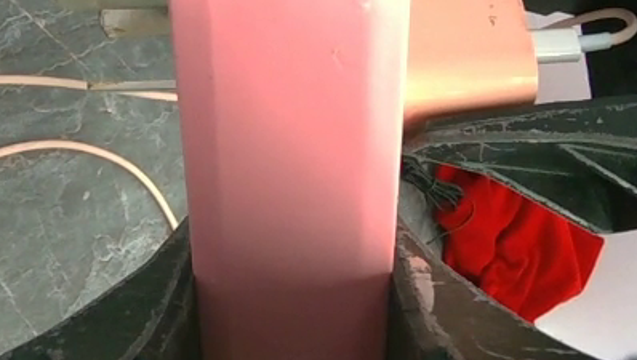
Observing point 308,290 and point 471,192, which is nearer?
point 308,290

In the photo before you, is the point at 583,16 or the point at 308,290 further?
the point at 583,16

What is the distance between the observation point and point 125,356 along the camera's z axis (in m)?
0.075

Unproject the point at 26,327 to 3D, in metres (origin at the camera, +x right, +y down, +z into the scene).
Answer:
(-0.103, 0.051, 0.244)

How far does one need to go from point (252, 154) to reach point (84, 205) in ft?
0.644

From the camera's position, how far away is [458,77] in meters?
0.163

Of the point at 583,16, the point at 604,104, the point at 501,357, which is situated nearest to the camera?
the point at 501,357

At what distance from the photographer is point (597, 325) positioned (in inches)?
28.58

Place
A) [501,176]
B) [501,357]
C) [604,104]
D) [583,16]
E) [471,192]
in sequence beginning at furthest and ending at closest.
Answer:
[471,192] > [583,16] > [501,176] > [604,104] > [501,357]

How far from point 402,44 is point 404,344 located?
41mm

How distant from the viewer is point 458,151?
175 mm

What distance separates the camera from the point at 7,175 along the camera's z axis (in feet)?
0.794

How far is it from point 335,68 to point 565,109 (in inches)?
3.70

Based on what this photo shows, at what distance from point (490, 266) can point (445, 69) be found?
425 mm

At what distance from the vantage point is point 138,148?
296mm

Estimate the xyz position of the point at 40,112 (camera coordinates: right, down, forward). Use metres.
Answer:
(-0.104, -0.025, 0.256)

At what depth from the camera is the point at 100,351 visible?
78 millimetres

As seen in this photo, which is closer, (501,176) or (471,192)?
(501,176)

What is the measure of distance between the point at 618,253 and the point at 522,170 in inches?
22.14

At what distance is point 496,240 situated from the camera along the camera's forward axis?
1.850 ft

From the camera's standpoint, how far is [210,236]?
98 mm

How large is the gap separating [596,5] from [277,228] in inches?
6.19

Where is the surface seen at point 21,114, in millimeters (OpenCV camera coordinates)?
(-108, -24, 249)
